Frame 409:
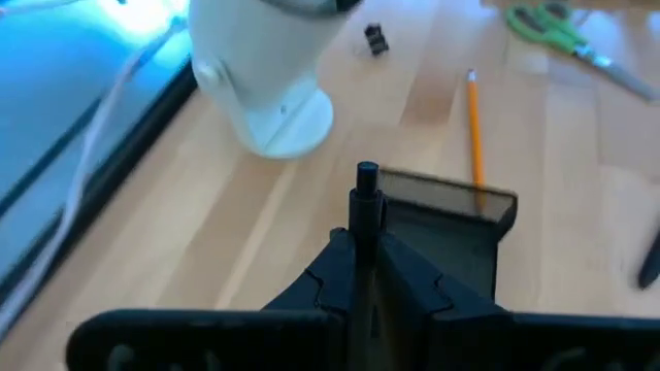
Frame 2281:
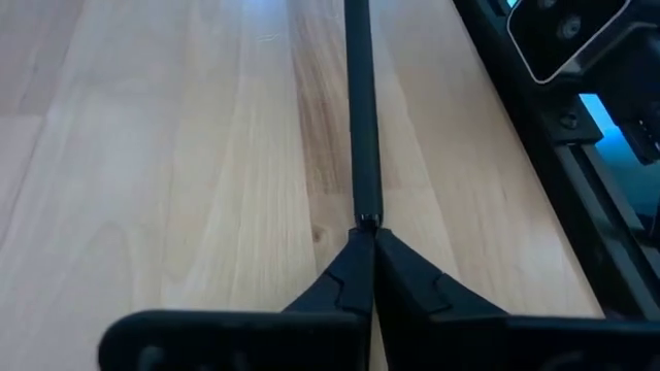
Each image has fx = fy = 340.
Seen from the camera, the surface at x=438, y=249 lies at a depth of 12 centimeters.
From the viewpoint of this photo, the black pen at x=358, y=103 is 14 centimeters away.
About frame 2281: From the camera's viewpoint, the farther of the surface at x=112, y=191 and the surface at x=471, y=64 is the surface at x=471, y=64.
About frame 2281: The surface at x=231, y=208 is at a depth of 12 centimeters.
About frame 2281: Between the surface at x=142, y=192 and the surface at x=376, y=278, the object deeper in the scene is the surface at x=142, y=192.
